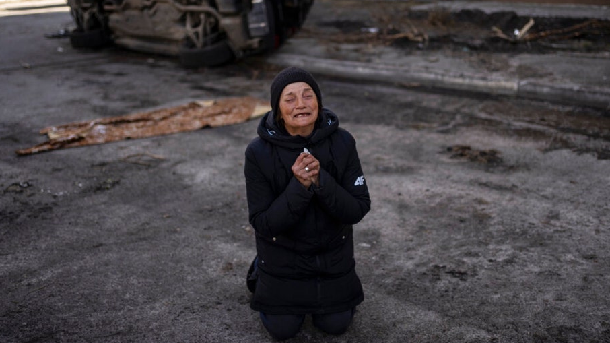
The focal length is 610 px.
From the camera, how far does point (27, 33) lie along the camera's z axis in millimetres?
14755

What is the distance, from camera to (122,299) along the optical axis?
3.54m

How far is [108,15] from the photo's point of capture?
11.9 meters

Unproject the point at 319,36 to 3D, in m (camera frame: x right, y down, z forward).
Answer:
(0.26, -2.46, 11.15)

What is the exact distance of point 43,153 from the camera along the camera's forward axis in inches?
239

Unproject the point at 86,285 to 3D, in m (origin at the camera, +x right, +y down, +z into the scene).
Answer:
(-1.32, 0.69, 3.69)

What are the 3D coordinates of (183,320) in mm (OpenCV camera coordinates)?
(-658, 806, 3318)

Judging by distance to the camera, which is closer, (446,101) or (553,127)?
(553,127)

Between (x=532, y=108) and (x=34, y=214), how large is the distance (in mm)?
5130

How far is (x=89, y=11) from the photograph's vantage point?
12.0 m

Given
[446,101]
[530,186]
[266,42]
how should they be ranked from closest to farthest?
[530,186] < [446,101] < [266,42]

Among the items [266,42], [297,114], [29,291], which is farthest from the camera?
[266,42]

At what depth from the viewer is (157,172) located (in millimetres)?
5515

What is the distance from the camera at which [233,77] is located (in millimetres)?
9158

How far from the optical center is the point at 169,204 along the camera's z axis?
4842 mm

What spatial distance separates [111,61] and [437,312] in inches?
358

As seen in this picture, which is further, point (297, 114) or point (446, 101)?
point (446, 101)

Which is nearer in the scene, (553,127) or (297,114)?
(297,114)

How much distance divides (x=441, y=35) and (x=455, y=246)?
22.3ft

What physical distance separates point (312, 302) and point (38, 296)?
1665 mm

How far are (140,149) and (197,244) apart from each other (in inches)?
88.5

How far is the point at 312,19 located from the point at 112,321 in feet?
32.9

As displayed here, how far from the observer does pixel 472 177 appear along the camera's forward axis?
5056 millimetres
